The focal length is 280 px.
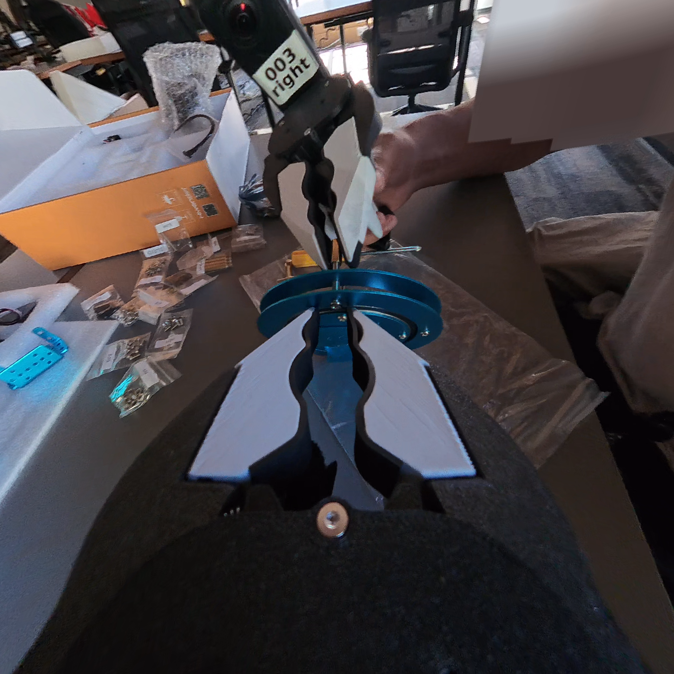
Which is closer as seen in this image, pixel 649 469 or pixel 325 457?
pixel 325 457

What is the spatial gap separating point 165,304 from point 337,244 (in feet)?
0.788

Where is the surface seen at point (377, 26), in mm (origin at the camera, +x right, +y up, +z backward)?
(229, 1753, -1596)

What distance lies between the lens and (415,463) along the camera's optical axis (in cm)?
6.5

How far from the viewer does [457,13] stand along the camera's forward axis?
1.507 m

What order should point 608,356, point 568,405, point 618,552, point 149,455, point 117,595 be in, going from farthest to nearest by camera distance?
point 608,356
point 568,405
point 618,552
point 149,455
point 117,595

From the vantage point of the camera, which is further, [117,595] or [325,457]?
[325,457]

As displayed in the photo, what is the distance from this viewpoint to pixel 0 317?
0.343 metres

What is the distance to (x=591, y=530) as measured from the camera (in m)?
0.159

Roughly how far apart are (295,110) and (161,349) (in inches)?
9.74

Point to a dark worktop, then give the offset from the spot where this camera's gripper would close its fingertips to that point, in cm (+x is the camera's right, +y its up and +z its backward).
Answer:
[456,226], offset (13.9, 11.5, -17.7)

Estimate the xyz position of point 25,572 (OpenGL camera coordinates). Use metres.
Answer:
(-0.211, -0.159, -0.191)

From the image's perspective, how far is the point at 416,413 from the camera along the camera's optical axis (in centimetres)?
7.8

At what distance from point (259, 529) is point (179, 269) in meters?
0.374

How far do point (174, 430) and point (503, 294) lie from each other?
0.281 metres

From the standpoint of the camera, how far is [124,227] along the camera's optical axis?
37.5cm

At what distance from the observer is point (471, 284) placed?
0.902ft

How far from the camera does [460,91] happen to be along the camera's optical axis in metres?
2.008

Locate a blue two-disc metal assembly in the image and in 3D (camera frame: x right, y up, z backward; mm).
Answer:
[383, 288], at (24, 25, -147)

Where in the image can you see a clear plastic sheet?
(510, 364)
